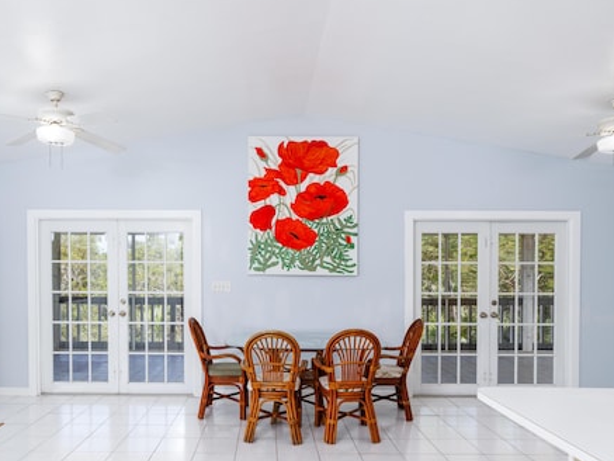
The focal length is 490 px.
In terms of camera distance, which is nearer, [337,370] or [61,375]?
[337,370]

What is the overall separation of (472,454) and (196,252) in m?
3.10

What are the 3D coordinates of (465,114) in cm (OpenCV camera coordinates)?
(139, -101, 439)

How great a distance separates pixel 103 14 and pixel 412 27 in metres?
1.76

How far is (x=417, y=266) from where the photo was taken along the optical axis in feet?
16.8

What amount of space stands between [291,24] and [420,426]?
3339 mm

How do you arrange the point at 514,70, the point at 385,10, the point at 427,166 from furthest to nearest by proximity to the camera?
1. the point at 427,166
2. the point at 514,70
3. the point at 385,10

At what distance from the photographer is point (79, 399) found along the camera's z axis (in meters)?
4.91

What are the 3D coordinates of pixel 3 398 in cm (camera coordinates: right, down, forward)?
(-311, 172, 491)

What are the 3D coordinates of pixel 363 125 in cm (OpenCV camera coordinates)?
(57, -107, 510)

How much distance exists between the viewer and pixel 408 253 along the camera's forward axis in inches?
199

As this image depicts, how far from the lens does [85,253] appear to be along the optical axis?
515 centimetres

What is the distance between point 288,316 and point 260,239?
840 mm

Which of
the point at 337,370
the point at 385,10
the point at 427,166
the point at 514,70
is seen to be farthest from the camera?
the point at 427,166

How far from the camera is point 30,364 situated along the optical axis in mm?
4990

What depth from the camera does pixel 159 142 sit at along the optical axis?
5.07m

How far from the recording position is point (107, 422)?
13.9 ft

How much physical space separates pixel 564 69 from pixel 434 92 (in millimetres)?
987

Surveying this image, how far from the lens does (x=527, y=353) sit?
5.17 meters

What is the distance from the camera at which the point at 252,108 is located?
469cm

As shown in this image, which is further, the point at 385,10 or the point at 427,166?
the point at 427,166

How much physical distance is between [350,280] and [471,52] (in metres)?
2.53
